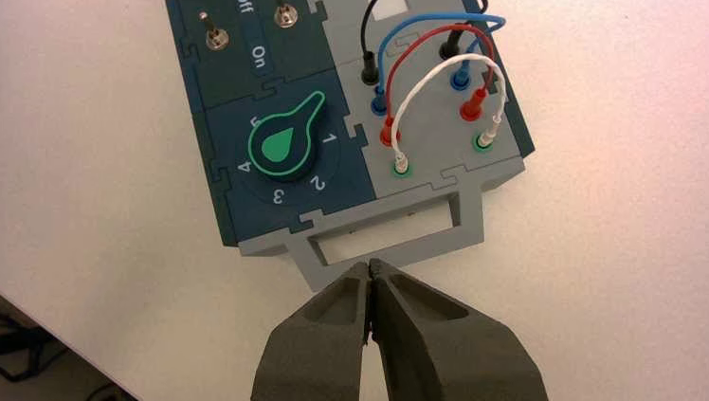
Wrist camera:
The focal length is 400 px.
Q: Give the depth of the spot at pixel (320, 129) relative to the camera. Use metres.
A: 0.267 metres
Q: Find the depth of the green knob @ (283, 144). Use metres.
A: 0.247 metres
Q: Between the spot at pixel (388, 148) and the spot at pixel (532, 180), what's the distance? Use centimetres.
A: 14.9 centimetres
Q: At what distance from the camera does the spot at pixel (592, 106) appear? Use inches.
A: 13.5 inches
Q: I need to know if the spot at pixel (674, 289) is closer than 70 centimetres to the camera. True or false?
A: true
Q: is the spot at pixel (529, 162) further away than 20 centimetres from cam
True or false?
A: true
